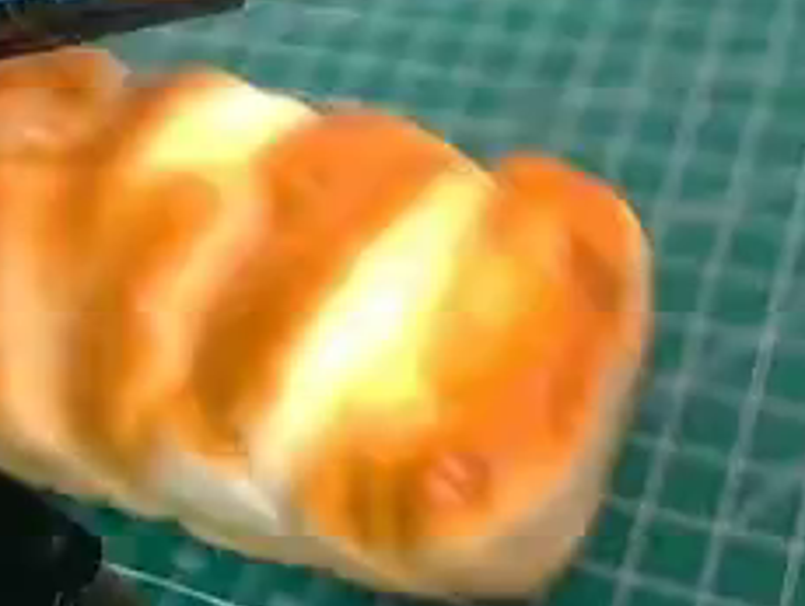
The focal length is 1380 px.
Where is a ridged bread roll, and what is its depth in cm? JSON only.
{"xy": [260, 320], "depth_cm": 16.1}
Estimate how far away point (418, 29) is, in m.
0.241
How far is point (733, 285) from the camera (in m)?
0.197
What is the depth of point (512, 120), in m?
0.224
